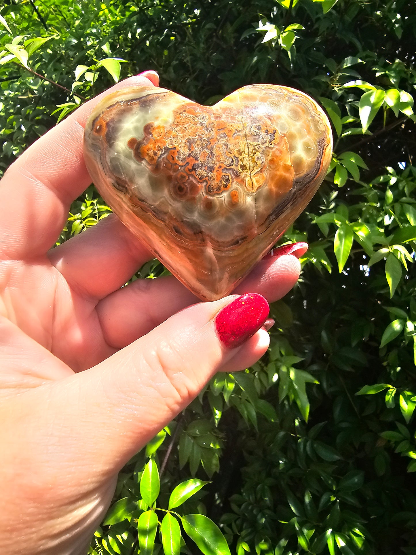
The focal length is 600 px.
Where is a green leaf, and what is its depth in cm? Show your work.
Pixel: (343, 244)
Endpoints: (339, 272), (345, 223)
Size in the image = sqrt((345 - 339)^2 + (272 - 223)^2) = 49 px
Physical size ≈ 2.0 cm
Depth = focal length * physical size / size in the image = 600 * 2.0 / 49 = 24.5 cm
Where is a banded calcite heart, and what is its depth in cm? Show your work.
Pixel: (207, 174)
Endpoints: (91, 174), (324, 174)
Size in the image = 324 - 91 = 233 px
Physical size ≈ 8.7 cm
Depth = focal length * physical size / size in the image = 600 * 8.7 / 233 = 22.4 cm
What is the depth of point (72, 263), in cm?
26.6
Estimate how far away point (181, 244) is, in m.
0.226
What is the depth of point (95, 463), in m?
0.196
